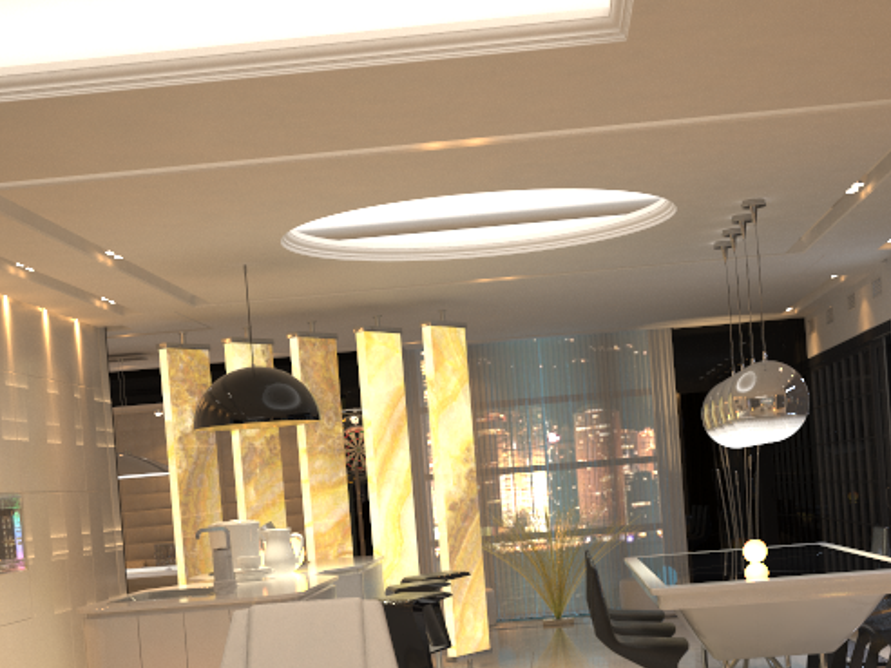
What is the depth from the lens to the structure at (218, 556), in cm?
779.2
